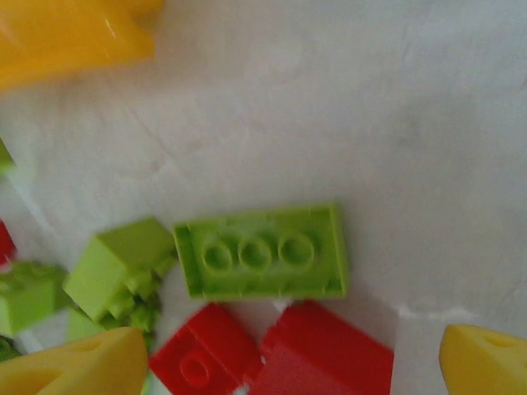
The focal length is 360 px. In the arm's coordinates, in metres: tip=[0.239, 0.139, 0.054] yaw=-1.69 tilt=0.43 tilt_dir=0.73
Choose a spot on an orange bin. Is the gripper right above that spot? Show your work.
Orange bin: pixel (72, 26)
Going straight down, the gripper lands at: (321, 297)
Offset right in the image ≈ -0.069 m
Offset up in the image ≈ 0.086 m
Image right, in the arm's axes = (cos(yaw), sin(yaw)) = (cos(-1.69), sin(-1.69)) = (-0.119, -0.993)
Image up, in the arm's axes = (-sin(yaw), cos(yaw)) = (0.993, -0.119)
Move = offset right × image right + offset up × image up = -0.069 × (-0.119, -0.993) + 0.086 × (0.993, -0.119) = (0.094, 0.058) m
New position = tip + move = (0.239, 0.139) + (0.094, 0.058) = (0.333, 0.197) m
Length of the move = √(0.094² + 0.058²) = 0.110 m
Lined up (within 0.02 m)? 0.110 ≥ 0.02, so no
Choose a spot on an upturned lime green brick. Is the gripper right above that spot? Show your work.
Upturned lime green brick: pixel (263, 252)
Going straight down, the gripper lands at: (321, 297)
Offset right in the image ≈ -0.023 m
Offset up in the image ≈ 0.012 m
Image right, in the arm's axes = (cos(yaw), sin(yaw)) = (cos(-1.69), sin(-1.69)) = (-0.119, -0.993)
Image up, in the arm's axes = (-sin(yaw), cos(yaw)) = (0.993, -0.119)
Move = offset right × image right + offset up × image up = -0.023 × (-0.119, -0.993) + 0.012 × (0.993, -0.119) = (0.015, 0.021) m
New position = tip + move = (0.239, 0.139) + (0.015, 0.021) = (0.254, 0.160) m
Length of the move = √(0.015² + 0.021²) = 0.026 m
Lined up (within 0.02 m)? 0.026 ≥ 0.02, so no
